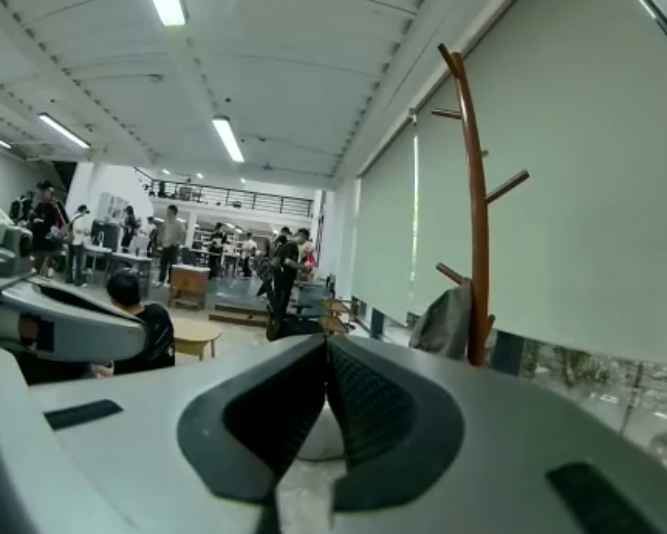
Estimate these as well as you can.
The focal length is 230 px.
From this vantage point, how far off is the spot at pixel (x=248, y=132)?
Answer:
2.83 metres
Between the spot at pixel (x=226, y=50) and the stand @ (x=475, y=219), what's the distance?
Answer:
2.36 metres
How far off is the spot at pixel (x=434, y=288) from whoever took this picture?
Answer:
1.50 metres
